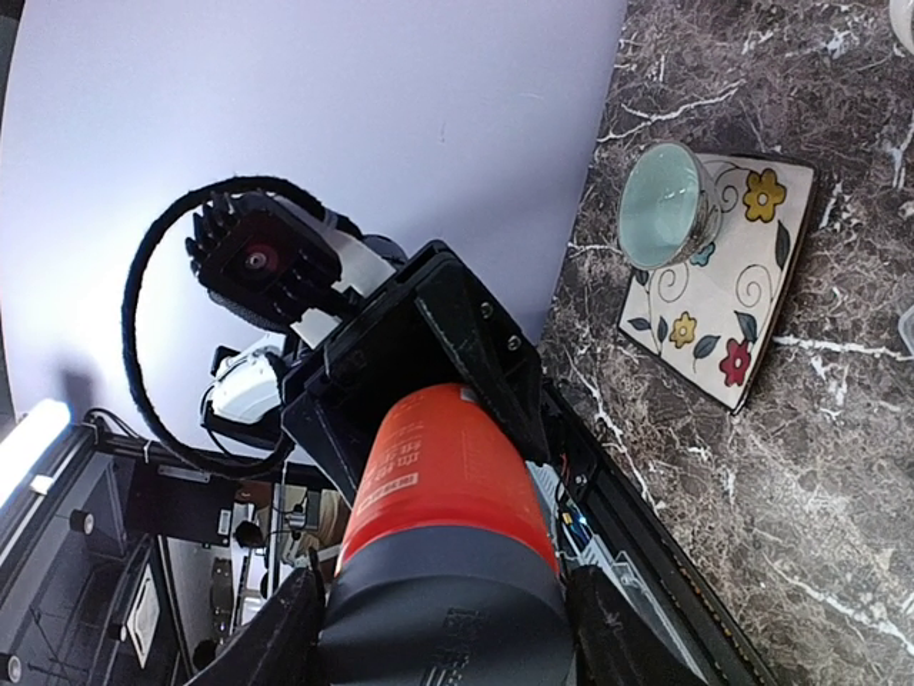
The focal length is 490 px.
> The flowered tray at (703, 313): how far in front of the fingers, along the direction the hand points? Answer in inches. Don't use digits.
twelve inches
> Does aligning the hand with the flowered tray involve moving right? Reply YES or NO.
YES
